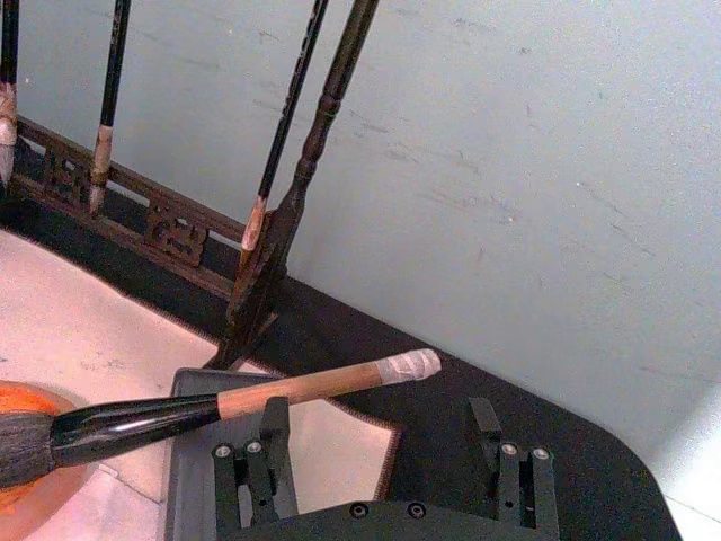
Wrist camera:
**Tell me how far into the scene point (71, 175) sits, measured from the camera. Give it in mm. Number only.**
324

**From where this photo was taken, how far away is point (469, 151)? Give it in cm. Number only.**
39.8

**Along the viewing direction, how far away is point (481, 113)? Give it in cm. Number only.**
38.4

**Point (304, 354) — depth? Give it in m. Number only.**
0.380

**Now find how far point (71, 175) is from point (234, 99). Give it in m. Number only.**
0.178

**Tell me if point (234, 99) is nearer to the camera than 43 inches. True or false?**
True

